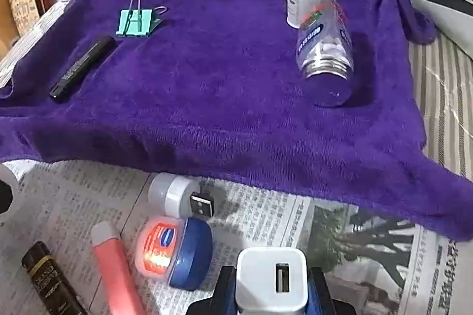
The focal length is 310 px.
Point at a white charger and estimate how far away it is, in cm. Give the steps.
Location: (271, 276)
Endpoints: (235, 289), (308, 292)
Size in the image = √((308 - 235)² + (292 - 289)²) = 73 px
Real size ≈ 2.5 cm
Depth = focal length × real size / size in the image = 310 × 2.5 / 73 = 10.6 cm
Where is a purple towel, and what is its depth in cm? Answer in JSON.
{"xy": [201, 98], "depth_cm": 20.1}
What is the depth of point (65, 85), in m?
0.211
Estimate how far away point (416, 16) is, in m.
0.223
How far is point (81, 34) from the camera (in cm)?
25.6
